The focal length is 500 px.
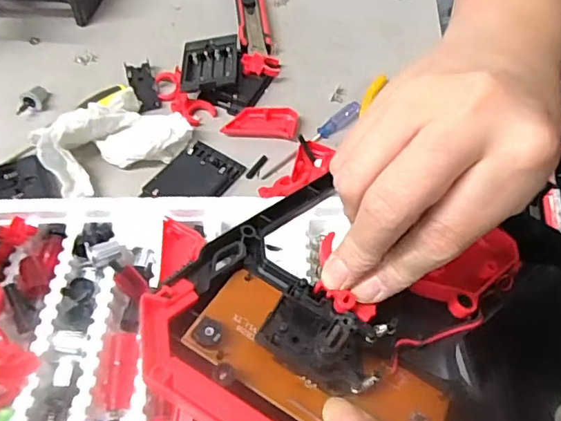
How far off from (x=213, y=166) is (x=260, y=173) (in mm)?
41

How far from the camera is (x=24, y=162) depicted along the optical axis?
43.4 centimetres

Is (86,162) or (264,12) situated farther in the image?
(264,12)

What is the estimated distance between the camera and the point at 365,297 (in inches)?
7.73

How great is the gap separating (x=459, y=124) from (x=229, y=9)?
460 mm

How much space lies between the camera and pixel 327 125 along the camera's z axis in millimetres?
462

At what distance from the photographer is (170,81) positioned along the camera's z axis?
0.494 m

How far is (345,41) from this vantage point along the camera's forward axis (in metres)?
0.534

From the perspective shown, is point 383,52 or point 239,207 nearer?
point 239,207

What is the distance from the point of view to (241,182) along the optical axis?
437 mm

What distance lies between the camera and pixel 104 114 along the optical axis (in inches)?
16.75

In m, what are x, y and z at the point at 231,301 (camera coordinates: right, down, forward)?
(-0.019, 0.036, 0.205)

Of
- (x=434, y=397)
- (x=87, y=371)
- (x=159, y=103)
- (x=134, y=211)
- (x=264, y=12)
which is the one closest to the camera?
(x=434, y=397)

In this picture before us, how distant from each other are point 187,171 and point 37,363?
0.180m

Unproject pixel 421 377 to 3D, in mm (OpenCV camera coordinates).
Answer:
(57, 66, 203)

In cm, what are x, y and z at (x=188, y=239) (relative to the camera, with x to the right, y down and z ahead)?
(-6.6, 2.0, 37.3)

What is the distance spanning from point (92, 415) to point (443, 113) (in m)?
0.270

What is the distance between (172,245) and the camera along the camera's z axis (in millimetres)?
369

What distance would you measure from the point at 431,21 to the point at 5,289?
0.490m

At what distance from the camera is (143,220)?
37.4 cm

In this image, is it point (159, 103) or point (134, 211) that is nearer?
point (134, 211)

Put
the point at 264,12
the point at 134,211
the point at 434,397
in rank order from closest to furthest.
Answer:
the point at 434,397, the point at 134,211, the point at 264,12
